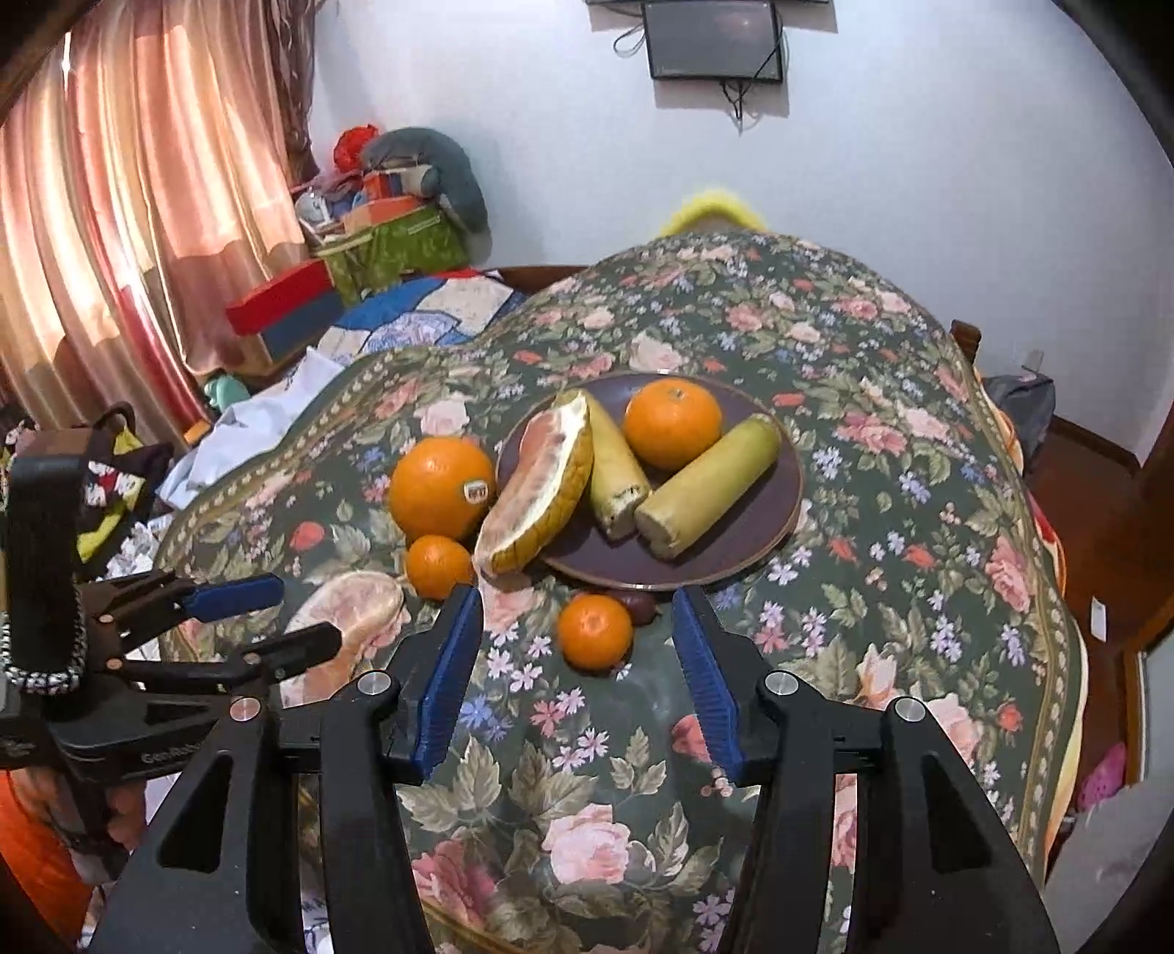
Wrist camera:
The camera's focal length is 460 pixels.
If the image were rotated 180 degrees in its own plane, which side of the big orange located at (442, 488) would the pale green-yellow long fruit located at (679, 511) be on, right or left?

left

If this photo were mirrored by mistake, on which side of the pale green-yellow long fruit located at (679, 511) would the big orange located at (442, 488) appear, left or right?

right

